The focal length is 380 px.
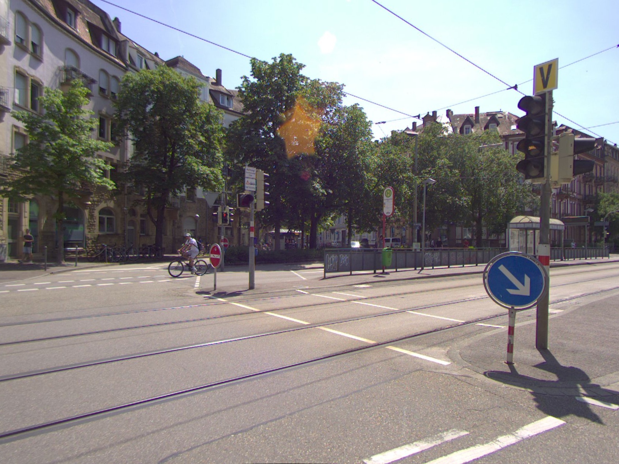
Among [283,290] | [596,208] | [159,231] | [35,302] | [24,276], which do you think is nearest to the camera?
[35,302]

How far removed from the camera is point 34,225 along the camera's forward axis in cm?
2317

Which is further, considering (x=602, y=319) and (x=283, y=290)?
(x=283, y=290)

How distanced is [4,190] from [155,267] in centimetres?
855

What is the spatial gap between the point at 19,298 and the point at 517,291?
10.3m

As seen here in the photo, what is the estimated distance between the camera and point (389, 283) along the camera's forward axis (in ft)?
40.6

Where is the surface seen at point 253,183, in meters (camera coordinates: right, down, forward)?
(-1.66, -1.36, 11.07)

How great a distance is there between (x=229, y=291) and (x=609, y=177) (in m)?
85.5

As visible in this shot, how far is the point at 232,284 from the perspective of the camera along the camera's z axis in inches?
447

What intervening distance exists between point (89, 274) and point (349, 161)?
1864 cm

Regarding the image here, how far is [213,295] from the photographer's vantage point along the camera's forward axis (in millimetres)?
9423

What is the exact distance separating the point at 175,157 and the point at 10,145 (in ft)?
44.9

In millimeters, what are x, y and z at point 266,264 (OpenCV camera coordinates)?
(-2379, 1716, 20695)

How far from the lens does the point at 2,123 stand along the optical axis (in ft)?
66.9

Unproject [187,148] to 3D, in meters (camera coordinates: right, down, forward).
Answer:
(-9.51, -6.26, 29.22)

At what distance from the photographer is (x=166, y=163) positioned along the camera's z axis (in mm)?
31132

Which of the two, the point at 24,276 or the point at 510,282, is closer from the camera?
the point at 510,282

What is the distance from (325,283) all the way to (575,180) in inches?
2728

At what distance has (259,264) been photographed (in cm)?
2069

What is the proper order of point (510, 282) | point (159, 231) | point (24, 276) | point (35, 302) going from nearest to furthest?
point (510, 282), point (35, 302), point (24, 276), point (159, 231)

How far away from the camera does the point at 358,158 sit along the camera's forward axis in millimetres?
27636

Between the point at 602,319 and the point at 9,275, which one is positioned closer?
the point at 602,319

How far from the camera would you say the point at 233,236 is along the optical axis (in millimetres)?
43977
